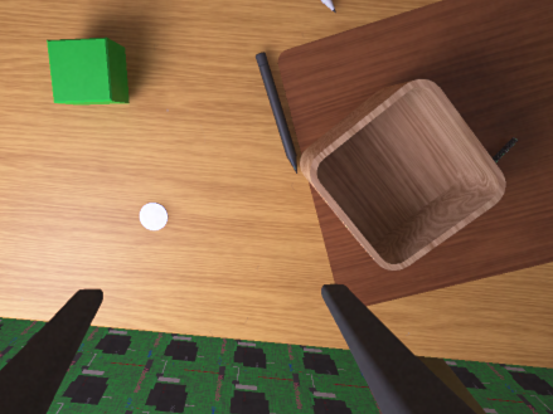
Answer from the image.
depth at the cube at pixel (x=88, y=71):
26.7 centimetres
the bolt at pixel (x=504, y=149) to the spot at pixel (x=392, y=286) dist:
14.0 centimetres
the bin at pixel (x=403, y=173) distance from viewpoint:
33.7 centimetres
